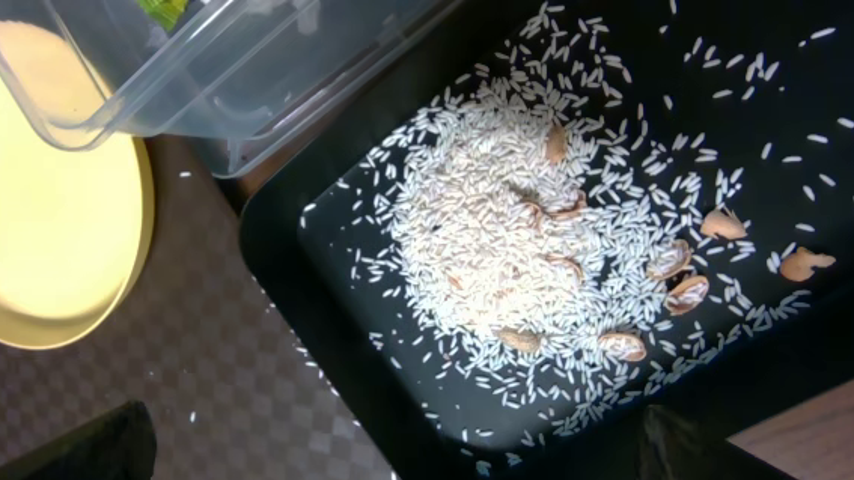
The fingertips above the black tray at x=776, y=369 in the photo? No
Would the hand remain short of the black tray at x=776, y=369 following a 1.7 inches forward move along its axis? Yes
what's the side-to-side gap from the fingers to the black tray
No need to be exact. Right: 6 inches
